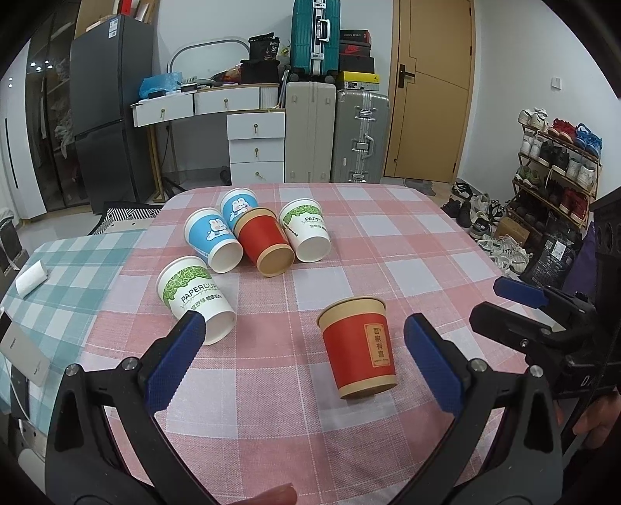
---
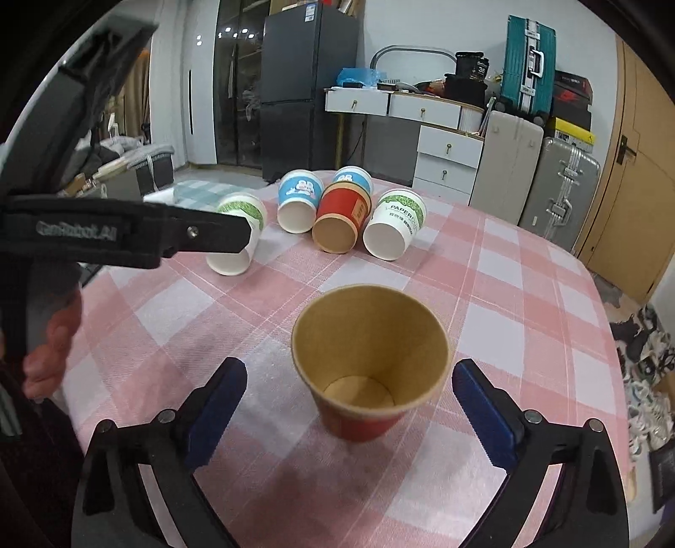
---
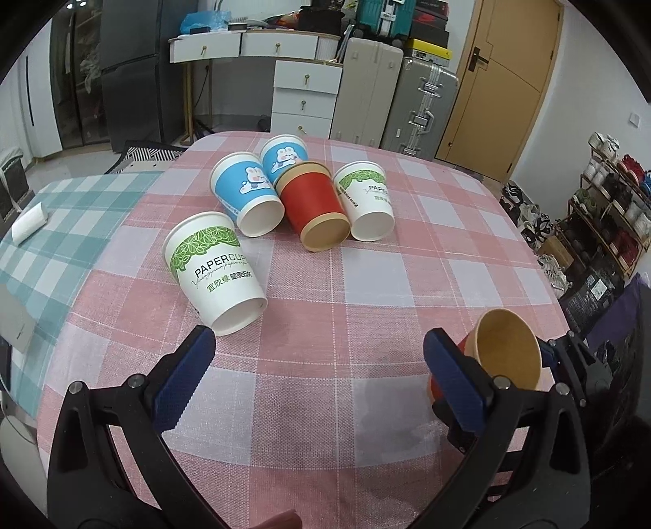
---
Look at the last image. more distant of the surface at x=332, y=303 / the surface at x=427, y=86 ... the surface at x=427, y=86
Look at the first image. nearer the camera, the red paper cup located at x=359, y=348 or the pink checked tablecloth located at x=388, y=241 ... the red paper cup
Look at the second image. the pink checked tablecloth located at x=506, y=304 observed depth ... 0.262 meters
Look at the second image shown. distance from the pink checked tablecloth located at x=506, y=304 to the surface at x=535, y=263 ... 0.169 meters
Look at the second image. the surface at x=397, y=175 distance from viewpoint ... 2.123 meters
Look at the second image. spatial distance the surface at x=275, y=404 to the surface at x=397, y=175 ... 2.302 meters
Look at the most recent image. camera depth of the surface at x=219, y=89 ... 1.659 meters
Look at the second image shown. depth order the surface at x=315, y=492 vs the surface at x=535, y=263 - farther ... the surface at x=535, y=263
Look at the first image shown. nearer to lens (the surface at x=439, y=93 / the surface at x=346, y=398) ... the surface at x=346, y=398
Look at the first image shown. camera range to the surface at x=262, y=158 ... 1.555 meters
